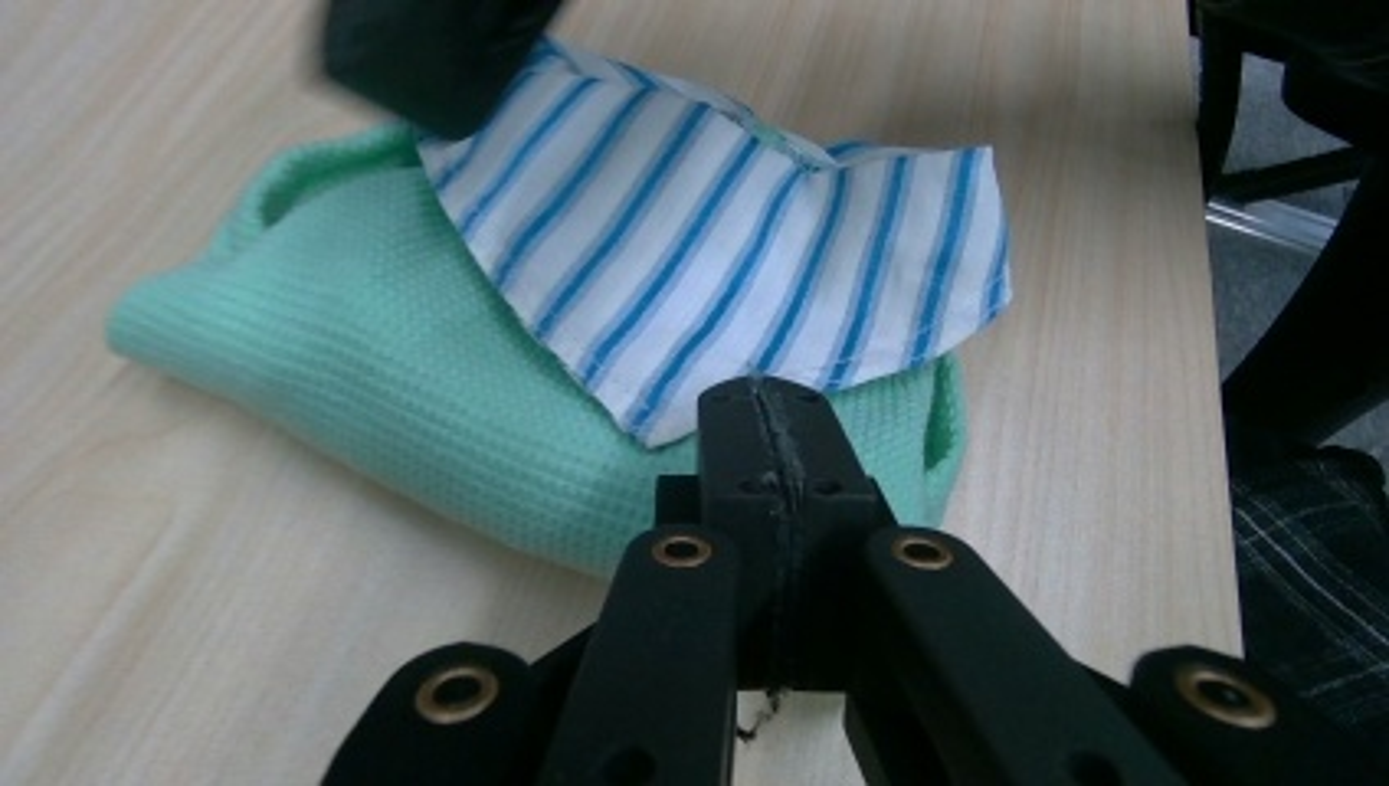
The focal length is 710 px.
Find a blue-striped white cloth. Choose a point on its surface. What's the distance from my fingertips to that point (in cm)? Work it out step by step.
Where the fingertips would meet: at (755, 440), depth ~ 11.4 cm
Blue-striped white cloth: at (705, 253), depth ~ 15.1 cm
Ahead = object depth - fingertip depth = 15.1 - 11.4 = 3.7 cm
Right of the fingertips ~ -0.7 cm
Down from the fingertips ~ -3.7 cm
Straight-line distance = sqrt(ahead**2 + right**2 + down**2) = sqrt(3.7**2 + (-0.7)**2 + (-3.7)**2) = 5.3 cm
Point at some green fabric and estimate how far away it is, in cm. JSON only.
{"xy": [335, 319], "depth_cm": 14.0}
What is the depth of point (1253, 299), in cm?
106.1
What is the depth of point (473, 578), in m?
0.148
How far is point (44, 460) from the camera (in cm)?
14.8
